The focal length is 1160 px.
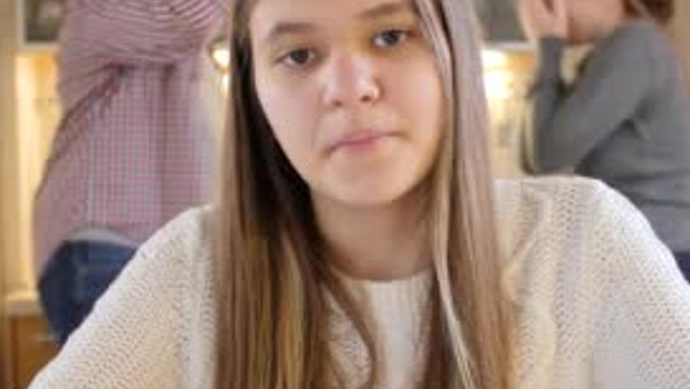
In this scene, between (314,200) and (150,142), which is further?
(150,142)

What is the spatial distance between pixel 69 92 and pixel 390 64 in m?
1.20

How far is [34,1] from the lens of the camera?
2.77 meters

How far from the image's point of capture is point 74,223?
1.98 meters

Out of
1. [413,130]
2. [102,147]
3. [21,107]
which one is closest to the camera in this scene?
[413,130]

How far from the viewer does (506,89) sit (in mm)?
3065

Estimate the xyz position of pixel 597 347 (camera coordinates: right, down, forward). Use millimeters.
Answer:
(218, 132, 986)

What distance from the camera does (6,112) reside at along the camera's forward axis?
2.77 m

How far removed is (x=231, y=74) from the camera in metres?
1.05

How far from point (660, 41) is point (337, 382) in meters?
1.27

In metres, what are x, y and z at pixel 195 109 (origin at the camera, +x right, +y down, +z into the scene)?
(-0.26, -0.15, 2.06)

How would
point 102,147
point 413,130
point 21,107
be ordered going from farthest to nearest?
point 21,107, point 102,147, point 413,130

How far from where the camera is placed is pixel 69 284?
2.01m

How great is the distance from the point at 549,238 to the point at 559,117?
1053 millimetres

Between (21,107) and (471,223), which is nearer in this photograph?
(471,223)

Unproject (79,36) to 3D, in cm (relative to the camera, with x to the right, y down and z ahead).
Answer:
(-44, -26, 199)

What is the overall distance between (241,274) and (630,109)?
3.89 ft

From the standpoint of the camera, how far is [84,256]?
200cm

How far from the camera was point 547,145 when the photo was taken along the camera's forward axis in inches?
81.2

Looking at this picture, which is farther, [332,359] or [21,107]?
[21,107]

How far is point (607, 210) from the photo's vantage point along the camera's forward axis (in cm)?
102

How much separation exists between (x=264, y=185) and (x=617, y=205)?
1.05 ft

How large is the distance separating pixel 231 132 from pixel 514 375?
0.33m
